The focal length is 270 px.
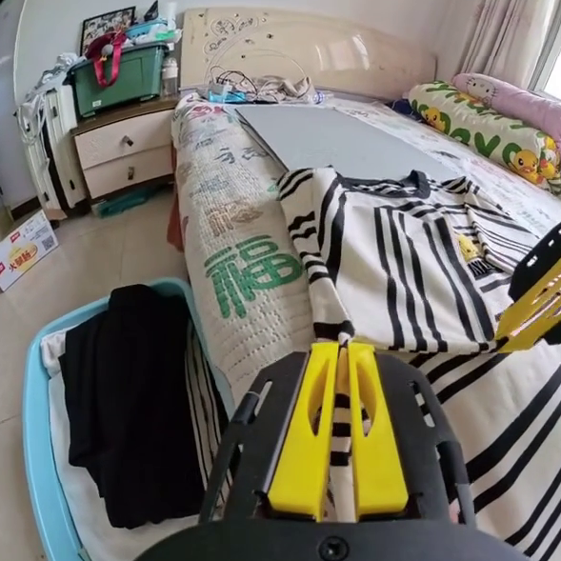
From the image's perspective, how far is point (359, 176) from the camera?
52.6 centimetres

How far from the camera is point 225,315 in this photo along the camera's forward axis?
29.5cm

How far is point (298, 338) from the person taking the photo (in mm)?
248

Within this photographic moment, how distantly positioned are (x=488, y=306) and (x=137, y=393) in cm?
54.1

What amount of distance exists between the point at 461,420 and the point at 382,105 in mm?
2414

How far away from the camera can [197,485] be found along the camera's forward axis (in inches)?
13.63

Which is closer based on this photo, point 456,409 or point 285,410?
point 285,410

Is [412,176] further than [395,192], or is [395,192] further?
[412,176]

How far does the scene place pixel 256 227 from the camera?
0.403 m

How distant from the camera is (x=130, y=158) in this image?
4.729ft

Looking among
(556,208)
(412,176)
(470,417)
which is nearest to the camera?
(470,417)

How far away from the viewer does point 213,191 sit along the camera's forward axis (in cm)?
52.5

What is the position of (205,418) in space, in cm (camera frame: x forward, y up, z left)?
(43.5, -23.8, 14.6)

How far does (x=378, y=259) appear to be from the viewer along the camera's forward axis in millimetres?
300

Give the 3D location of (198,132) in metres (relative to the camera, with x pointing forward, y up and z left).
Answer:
(0.885, 0.525, 0.304)

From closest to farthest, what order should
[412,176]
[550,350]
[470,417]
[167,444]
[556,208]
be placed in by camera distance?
[470,417], [550,350], [167,444], [412,176], [556,208]

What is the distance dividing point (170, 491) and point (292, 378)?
41.6cm

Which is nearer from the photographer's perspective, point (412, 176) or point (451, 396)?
point (451, 396)

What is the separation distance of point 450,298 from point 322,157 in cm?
47.5

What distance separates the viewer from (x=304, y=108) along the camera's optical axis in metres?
1.307

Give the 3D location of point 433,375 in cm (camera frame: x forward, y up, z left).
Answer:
(20.0, -8.2, -13.6)

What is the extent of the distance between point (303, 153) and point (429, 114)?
1614 mm

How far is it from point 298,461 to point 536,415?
26.5cm
